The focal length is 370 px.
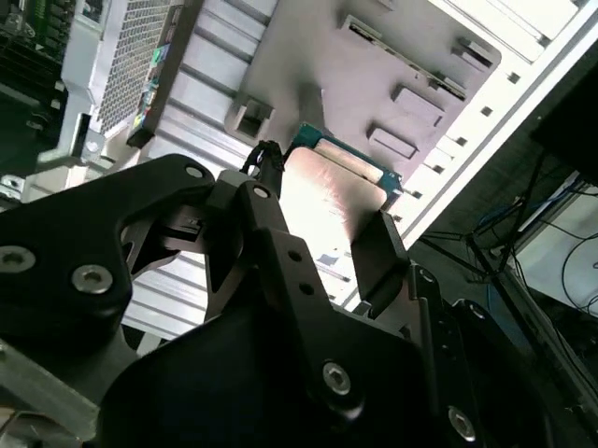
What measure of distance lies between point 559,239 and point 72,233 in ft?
5.247

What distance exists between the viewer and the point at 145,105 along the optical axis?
365 millimetres

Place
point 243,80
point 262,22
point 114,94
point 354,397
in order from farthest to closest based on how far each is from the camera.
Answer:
point 243,80, point 262,22, point 114,94, point 354,397

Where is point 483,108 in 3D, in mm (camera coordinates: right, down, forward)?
(199, -121, 394)

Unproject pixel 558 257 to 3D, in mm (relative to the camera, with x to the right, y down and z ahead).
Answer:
(975, 135, 1371)

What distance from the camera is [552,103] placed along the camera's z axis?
1192 millimetres

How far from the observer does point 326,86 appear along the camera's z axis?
0.379 meters

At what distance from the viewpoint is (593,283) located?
1.445m

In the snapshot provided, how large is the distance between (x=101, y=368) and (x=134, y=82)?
0.295 m

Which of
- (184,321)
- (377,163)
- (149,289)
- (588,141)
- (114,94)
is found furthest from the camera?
(588,141)

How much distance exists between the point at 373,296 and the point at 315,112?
0.211 m

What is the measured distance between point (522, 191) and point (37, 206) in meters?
1.573

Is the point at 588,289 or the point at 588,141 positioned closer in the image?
the point at 588,141

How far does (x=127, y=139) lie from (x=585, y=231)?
4.999 ft

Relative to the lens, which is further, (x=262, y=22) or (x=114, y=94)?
(x=262, y=22)

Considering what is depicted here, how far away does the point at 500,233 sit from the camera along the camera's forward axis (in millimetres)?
1375

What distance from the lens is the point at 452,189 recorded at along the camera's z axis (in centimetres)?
44.9

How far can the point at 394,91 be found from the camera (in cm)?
38.0

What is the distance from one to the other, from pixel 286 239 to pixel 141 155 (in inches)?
13.56

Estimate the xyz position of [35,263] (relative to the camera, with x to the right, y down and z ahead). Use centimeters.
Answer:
(-4.5, 0.7, 6.3)

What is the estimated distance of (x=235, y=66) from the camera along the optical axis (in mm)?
375

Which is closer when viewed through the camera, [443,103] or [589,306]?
[443,103]

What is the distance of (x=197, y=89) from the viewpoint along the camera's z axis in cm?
38.7
